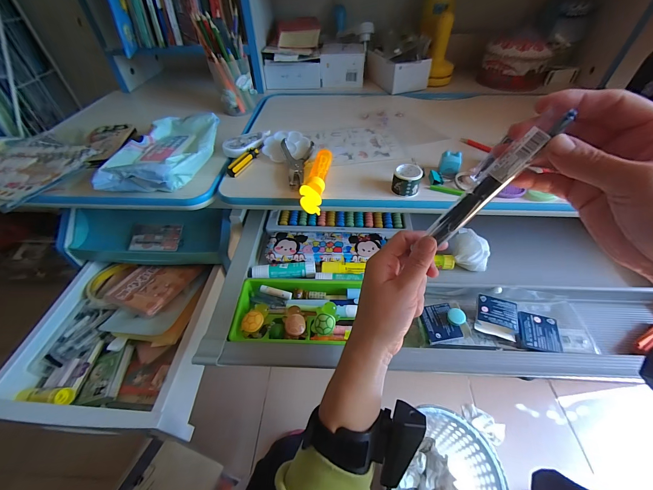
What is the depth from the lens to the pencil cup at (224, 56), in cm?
54.6
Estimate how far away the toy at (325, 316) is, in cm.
36.0
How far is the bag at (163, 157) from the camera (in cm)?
43.5
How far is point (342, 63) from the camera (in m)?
0.66
